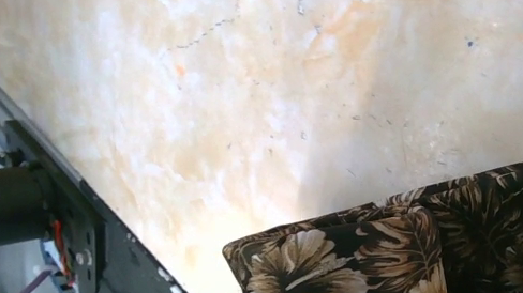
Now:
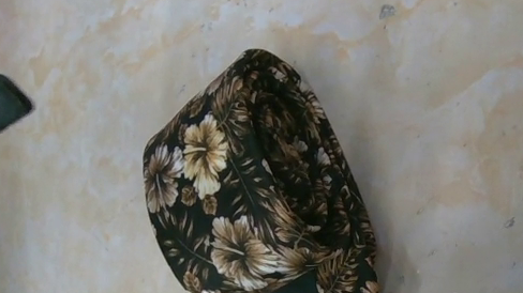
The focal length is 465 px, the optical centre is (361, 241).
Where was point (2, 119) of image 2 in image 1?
moved
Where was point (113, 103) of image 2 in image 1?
out of view
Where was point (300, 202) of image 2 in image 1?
moved
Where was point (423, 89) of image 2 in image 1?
out of view
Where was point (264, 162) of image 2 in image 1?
moved
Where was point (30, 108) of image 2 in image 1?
moved
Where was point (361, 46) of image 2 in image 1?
out of view
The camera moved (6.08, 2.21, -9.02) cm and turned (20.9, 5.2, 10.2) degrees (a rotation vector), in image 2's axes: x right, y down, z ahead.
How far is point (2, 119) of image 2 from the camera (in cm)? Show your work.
Match in image 1: it moved, so can't triangulate
Depth by eye ≈ 14.4 cm
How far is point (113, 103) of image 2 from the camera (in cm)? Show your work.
Match in image 1: out of view, so can't triangulate
Depth by eye ≈ 31.0 cm
